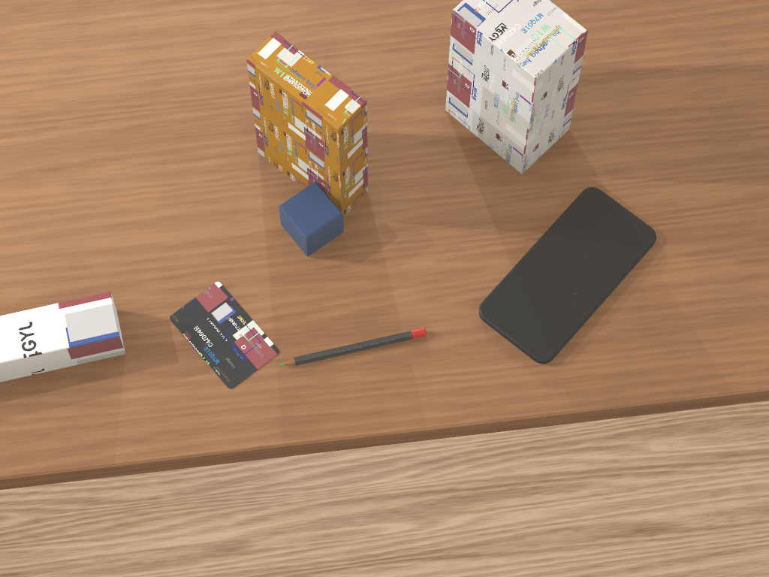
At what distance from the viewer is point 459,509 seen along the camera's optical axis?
2.365 m

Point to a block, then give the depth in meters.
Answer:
[311,219], 1.613 meters

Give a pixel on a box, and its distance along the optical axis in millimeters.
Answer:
(514, 74), 1543 millimeters

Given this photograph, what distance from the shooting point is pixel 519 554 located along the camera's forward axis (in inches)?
92.22

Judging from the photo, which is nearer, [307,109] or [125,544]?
[307,109]

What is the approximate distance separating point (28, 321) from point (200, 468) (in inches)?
33.04

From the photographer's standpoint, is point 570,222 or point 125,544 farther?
point 125,544

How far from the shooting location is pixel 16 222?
1654 mm

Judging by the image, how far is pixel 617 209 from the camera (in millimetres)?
1651

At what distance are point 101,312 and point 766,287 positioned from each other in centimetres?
56.6

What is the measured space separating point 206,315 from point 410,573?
0.806m

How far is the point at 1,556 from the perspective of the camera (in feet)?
7.676

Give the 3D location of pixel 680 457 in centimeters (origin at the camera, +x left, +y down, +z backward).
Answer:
(-37.3, 21.2, -239.3)

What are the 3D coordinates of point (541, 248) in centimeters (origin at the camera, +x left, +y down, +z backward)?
(-13.5, -3.5, -163.6)

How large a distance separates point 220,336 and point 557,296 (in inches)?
11.36

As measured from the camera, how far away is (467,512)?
2363 mm

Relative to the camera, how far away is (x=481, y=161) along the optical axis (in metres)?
1.679

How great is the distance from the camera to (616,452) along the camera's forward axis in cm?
239.5
